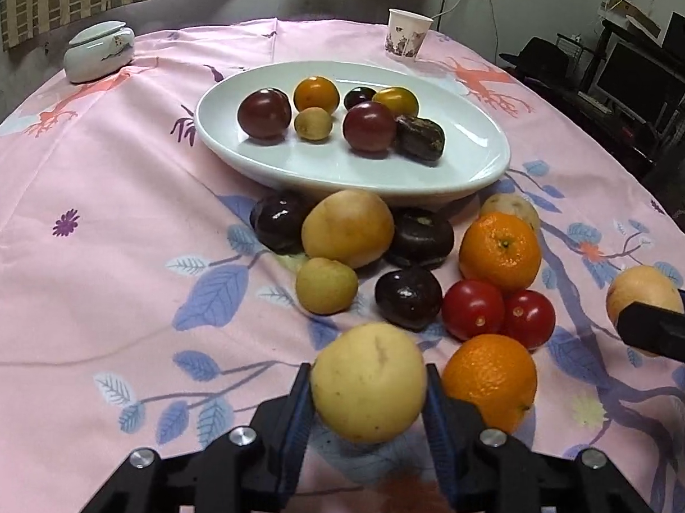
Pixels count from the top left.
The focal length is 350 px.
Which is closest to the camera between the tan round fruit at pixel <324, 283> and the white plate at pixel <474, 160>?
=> Going with the tan round fruit.
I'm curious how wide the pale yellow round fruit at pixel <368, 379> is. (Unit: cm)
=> Close to 3.6 cm.
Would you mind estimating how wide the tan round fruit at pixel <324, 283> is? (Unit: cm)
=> That'd be about 2.8 cm.
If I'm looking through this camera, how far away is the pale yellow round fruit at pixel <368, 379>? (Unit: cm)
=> 9.6 cm or so.
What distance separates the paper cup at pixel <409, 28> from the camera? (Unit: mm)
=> Somewhere near 425 mm.
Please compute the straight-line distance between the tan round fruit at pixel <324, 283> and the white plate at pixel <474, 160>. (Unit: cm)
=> Approximately 18.9 cm.
